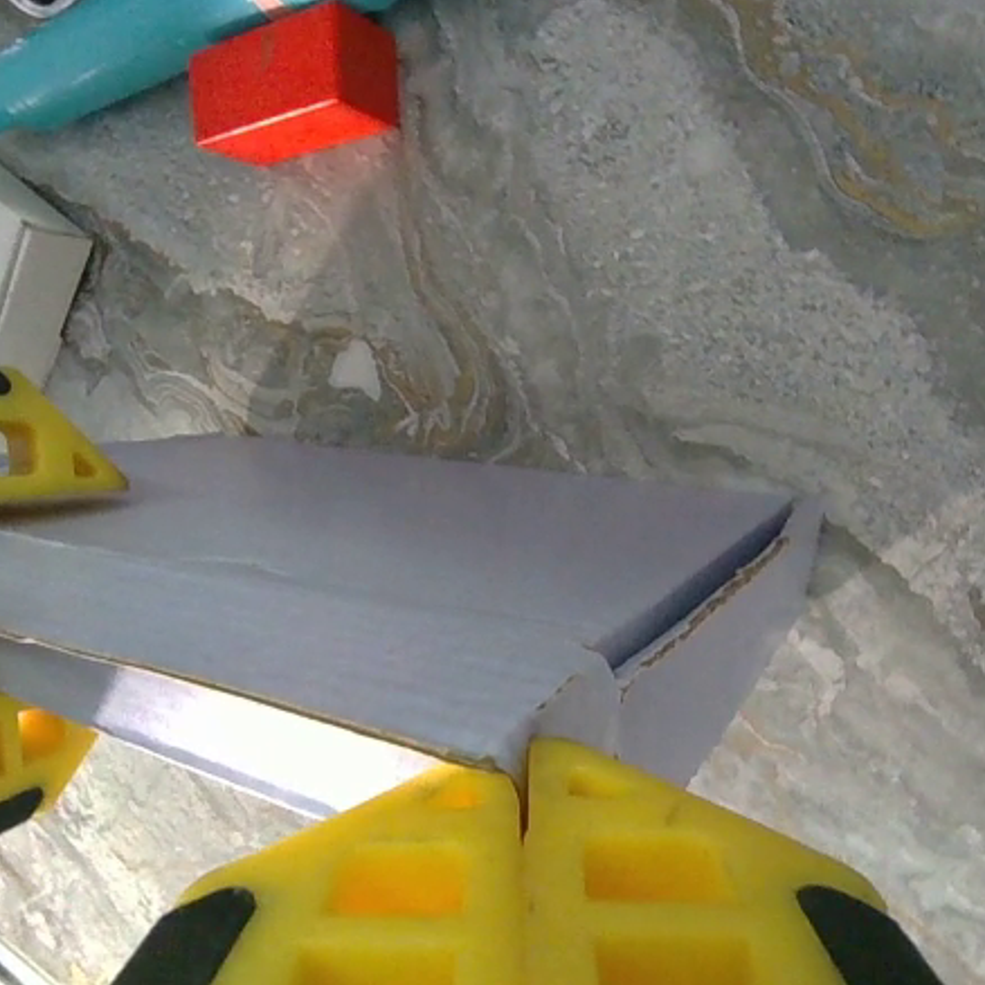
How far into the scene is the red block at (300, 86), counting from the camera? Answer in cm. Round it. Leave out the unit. 26
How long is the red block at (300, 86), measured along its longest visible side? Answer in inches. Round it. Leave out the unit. 3
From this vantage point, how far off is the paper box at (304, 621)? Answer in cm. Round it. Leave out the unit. 11
